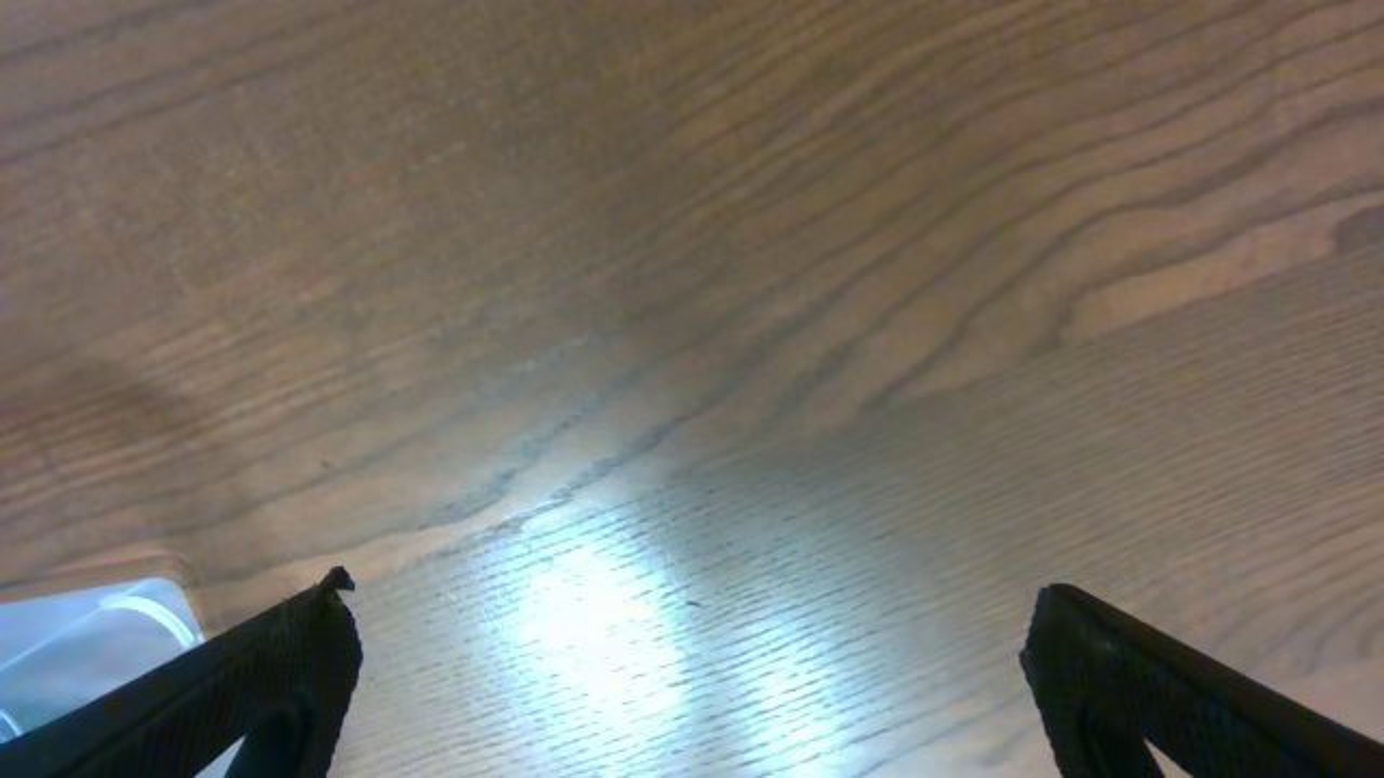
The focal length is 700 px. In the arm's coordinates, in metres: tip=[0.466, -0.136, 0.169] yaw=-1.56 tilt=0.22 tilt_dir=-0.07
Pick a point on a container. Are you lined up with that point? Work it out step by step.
Container: pixel (78, 636)
Going straight down, the gripper lands at: (680, 379)
Gap right in the image ≈ -0.259 m
Gap up in the image ≈ -0.114 m
Image right, in the arm's axes = (cos(yaw), sin(yaw)) = (cos(-1.56), sin(-1.56)) = (0.011, -1.000)
Image up, in the arm's axes = (-sin(yaw), cos(yaw)) = (1.000, 0.011)
Move = gap right × image right + gap up × image up = -0.259 × (0.011, -1.000) + (-0.114) × (1.000, 0.011) = (-0.117, 0.258) m
Target = tip + move = (0.466, -0.136) + (-0.117, 0.258) = (0.349, 0.122) m
Distance to move = √((-0.117)² + 0.258²) = 0.283 m
Lined up (within 0.02 m)? 0.283 ≥ 0.02, so no
